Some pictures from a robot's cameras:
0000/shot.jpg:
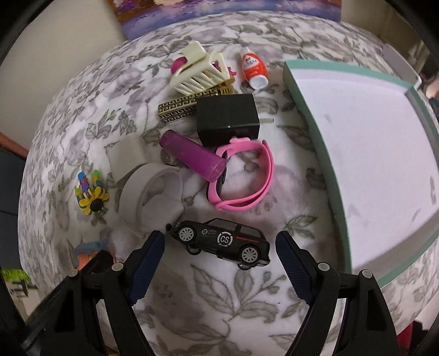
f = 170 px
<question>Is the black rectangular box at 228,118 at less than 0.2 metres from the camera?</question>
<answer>yes</answer>
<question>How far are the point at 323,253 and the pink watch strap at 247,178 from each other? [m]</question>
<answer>0.094 metres</answer>
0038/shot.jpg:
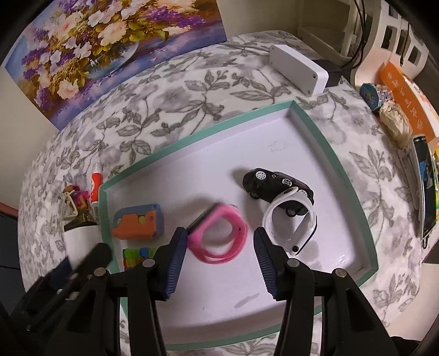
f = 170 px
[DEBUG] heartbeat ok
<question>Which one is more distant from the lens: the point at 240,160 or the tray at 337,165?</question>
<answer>the point at 240,160</answer>
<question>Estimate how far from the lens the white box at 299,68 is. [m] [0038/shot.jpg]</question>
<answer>0.189 metres</answer>
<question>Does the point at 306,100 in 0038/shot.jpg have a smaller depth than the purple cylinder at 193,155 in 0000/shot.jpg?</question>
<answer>no</answer>
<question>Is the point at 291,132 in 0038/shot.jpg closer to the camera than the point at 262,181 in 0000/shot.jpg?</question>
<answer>no</answer>
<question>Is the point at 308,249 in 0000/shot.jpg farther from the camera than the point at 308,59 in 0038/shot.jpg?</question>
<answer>no</answer>
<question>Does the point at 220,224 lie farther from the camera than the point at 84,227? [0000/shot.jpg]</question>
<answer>no</answer>
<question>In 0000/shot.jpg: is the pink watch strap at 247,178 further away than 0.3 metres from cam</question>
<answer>no</answer>
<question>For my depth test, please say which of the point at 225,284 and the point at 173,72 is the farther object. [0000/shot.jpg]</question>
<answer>the point at 173,72</answer>
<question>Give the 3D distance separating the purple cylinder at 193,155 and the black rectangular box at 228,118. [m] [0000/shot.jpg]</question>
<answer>0.040 metres</answer>
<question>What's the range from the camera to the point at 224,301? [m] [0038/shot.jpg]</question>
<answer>0.155 metres</answer>
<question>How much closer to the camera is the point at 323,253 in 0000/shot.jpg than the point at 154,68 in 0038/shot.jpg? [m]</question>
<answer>0.194 metres</answer>
